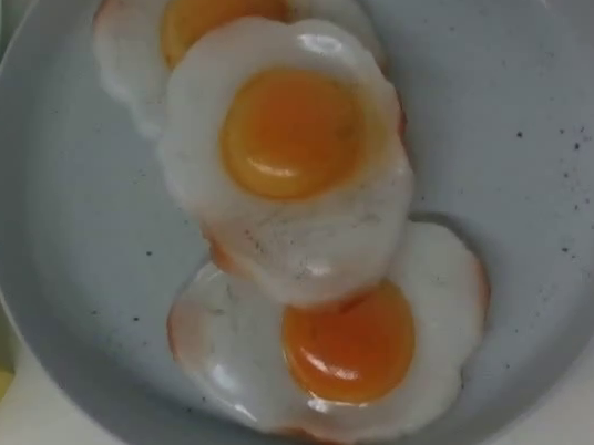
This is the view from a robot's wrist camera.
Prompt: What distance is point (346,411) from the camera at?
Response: The z-distance from the camera to point (346,411) is 28.1 cm.

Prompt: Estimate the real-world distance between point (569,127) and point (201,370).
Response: Between point (569,127) and point (201,370), the distance is 12.5 cm.

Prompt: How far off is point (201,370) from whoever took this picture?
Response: Point (201,370) has a depth from the camera of 28.9 cm.

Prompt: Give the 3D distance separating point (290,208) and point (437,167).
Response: The segment joining point (290,208) and point (437,167) has a length of 4.6 cm.

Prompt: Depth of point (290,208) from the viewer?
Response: In this image, the depth of point (290,208) is roughly 28.4 cm.

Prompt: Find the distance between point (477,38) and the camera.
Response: In camera coordinates, point (477,38) has a depth of 30.6 cm.

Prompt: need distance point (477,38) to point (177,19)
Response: Point (177,19) lies at a distance from point (477,38) of about 8.8 cm.

